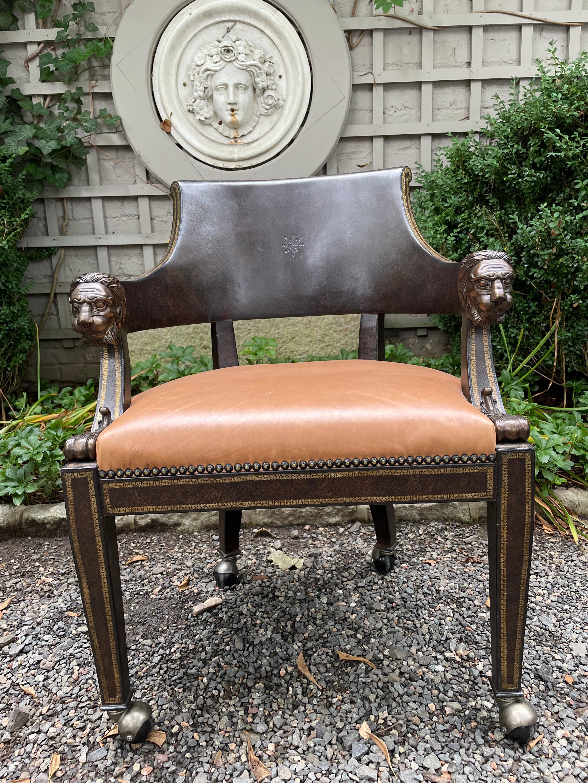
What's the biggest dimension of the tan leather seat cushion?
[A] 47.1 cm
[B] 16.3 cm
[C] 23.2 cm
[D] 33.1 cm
A
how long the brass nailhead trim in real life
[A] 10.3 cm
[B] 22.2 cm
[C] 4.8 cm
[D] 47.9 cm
D
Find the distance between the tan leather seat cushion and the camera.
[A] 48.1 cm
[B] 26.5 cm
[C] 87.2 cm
C
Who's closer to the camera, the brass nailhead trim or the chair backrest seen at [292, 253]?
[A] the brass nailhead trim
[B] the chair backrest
A
